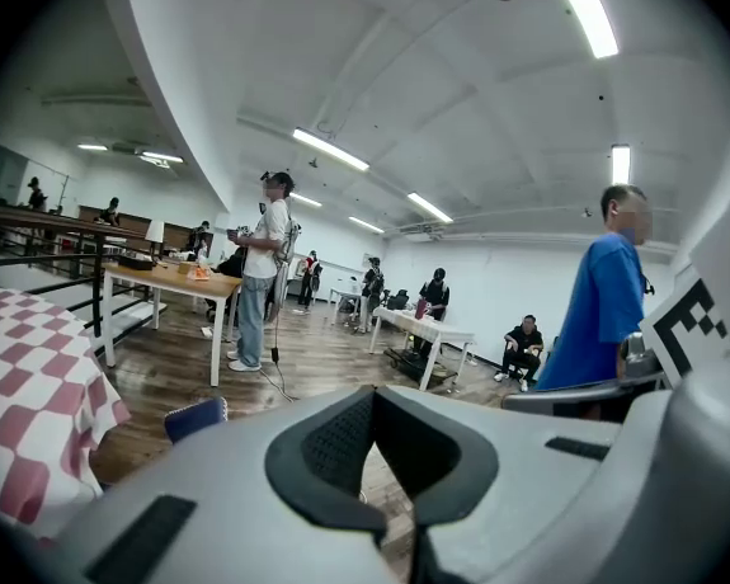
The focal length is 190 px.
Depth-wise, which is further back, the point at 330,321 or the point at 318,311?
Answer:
point at 318,311
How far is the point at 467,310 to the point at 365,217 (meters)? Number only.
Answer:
4.15
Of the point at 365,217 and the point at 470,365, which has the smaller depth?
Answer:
point at 470,365
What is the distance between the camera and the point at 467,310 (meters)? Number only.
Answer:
4.14
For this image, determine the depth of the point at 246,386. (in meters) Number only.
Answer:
1.32
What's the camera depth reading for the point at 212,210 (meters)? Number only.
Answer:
4.31
